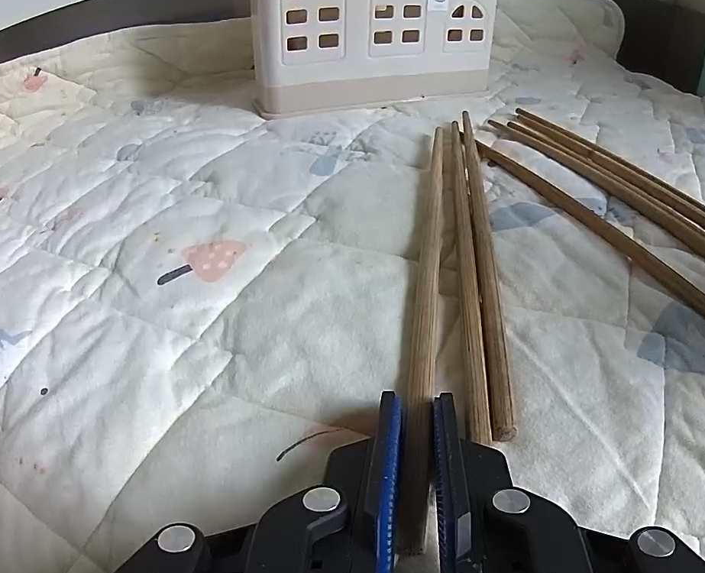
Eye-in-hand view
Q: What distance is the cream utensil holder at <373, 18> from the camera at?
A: Roughly 0.293m
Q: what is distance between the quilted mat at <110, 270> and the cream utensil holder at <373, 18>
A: Roughly 0.240m
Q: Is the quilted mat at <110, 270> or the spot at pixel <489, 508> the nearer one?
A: The spot at pixel <489, 508>
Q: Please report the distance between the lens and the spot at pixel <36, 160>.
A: Roughly 0.301m
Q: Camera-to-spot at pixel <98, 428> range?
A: Roughly 0.122m
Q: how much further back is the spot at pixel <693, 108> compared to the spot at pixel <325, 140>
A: Roughly 0.097m
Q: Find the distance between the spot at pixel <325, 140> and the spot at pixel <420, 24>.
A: Roughly 0.124m
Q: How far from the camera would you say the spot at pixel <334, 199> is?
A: Roughly 0.219m
